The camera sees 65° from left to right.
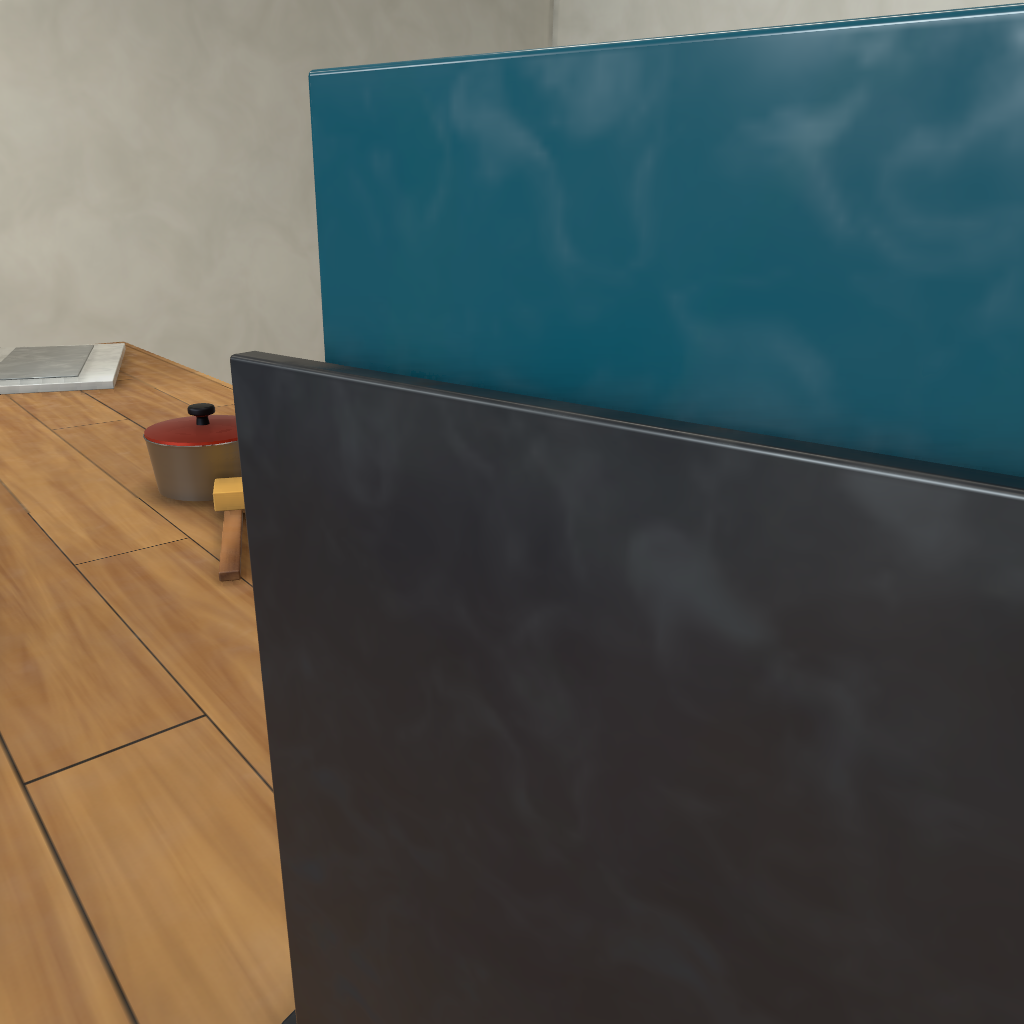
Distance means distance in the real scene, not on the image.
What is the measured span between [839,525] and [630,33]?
6.583 metres

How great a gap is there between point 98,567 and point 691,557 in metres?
0.868

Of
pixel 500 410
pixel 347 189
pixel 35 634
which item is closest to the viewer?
pixel 500 410

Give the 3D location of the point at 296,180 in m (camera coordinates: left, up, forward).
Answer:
(1.403, 2.158, 5.259)

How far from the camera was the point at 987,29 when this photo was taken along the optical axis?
0.143 meters

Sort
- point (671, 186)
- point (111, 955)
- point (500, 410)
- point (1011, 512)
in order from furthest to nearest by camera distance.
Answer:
point (111, 955) > point (500, 410) > point (671, 186) > point (1011, 512)

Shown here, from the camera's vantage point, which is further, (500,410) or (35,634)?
(35,634)

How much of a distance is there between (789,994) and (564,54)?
24.3 cm

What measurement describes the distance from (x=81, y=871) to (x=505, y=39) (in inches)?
262.30

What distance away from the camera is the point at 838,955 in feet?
0.664

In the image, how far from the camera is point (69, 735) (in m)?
0.618

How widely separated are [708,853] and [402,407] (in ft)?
0.486

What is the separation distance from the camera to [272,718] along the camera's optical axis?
1.031 feet

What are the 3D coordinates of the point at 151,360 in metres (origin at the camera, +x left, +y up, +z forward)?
(0.917, 0.385, 2.055)

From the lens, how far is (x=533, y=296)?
0.688 feet

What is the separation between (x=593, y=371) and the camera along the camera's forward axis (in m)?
0.206

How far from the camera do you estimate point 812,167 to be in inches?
6.50

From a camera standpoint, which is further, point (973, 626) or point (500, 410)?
point (500, 410)

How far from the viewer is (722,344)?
0.186m

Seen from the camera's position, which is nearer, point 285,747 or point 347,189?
point 347,189

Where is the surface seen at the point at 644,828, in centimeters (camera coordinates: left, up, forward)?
(-3.7, -8.8, 22.6)

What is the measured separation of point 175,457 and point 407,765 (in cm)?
90.2

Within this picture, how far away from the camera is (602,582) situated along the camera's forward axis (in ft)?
0.688
